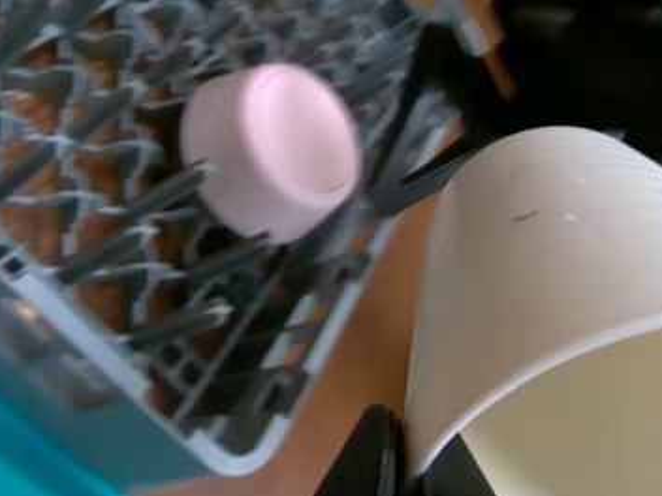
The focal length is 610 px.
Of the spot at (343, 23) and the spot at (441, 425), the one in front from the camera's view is the spot at (441, 425).
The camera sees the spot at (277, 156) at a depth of 36.5 cm.
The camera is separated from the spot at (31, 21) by 34.2 cm.
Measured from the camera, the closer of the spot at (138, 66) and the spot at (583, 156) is the spot at (583, 156).
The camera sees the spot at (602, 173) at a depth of 10.4 cm.
